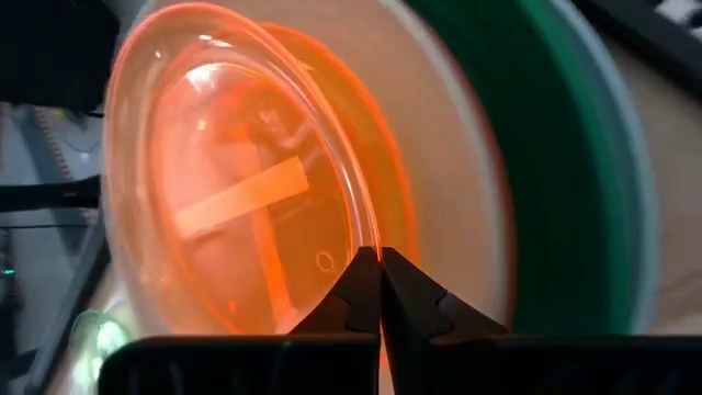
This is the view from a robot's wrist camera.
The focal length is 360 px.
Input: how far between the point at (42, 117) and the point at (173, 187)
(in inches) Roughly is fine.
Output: 126
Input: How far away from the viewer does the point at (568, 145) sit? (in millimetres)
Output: 117
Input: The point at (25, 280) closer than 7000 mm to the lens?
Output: yes
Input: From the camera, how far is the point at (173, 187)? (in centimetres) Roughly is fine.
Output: 18
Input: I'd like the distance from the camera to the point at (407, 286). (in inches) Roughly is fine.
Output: 3
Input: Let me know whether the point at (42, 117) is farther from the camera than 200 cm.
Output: yes
